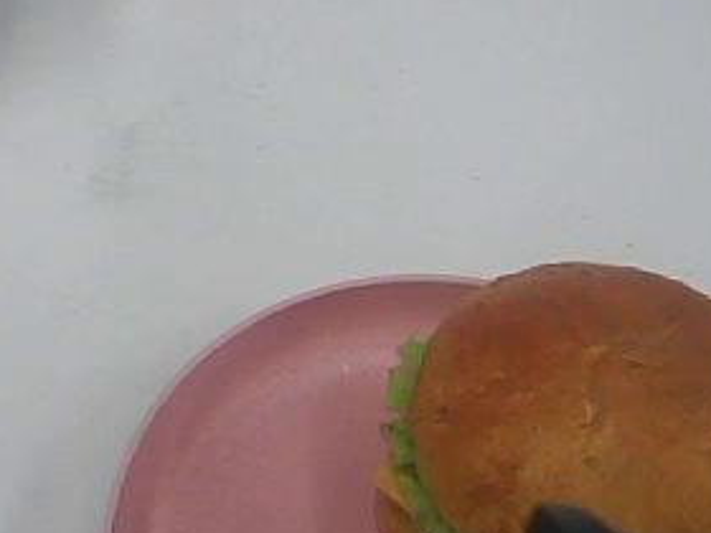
camera-to-pixel column 610, row 3 distance: 0.599 meters
3D distance between pixel column 702, row 181 and pixel column 610, row 3: 0.119 meters
range to pixel column 135, row 402: 0.426 meters
depth reading for pixel column 674, row 354: 0.326 meters
pixel column 140, row 97 depth from viewpoint: 0.534 meters
nearer item, pixel column 227, row 387 vs pixel column 125, row 201: pixel column 227, row 387
sensor-to-pixel column 702, row 181 distance: 0.520 meters
measured distance pixel column 140, row 97 to pixel column 227, row 387: 0.175 meters
